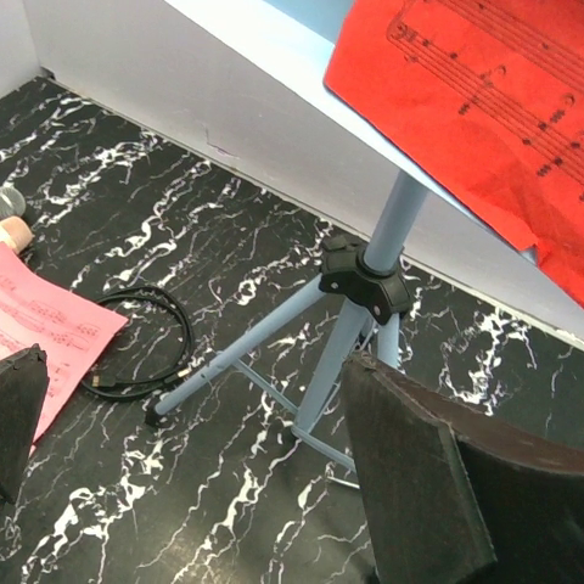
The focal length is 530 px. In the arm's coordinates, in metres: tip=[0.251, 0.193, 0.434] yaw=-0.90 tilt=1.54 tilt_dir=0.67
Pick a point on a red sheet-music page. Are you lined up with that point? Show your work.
Red sheet-music page: at (555, 102)
Going straight down, the gripper lands: below the picture
Error right in the picture ≈ 0.105 m
Error up in the picture ≈ 0.060 m
Picture right, in the arm's axes = (cos(yaw), sin(yaw)) = (cos(-0.90), sin(-0.90)) = (0.622, -0.783)
Picture up, in the arm's axes = (-sin(yaw), cos(yaw)) = (0.783, 0.622)
Move = error right × picture right + error up × picture up = 0.105 × (0.622, -0.783) + 0.060 × (0.783, 0.622) = (0.112, -0.045) m
Target = tip + move = (0.251, 0.193) + (0.112, -0.045) = (0.363, 0.148) m
Distance to move = √(0.112² + (-0.045)²) = 0.121 m
Lined up (within 0.02 m)? 0.121 ≥ 0.02, so no
